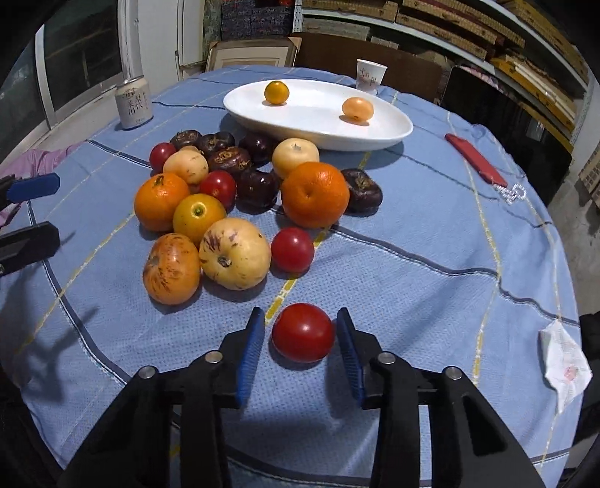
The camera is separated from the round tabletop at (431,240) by 175 mm.
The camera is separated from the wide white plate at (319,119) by 277 mm.
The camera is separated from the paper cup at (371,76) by 390 mm.
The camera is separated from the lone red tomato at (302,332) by 101 mm.
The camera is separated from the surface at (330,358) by 116 mm.
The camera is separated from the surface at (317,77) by 485 mm.
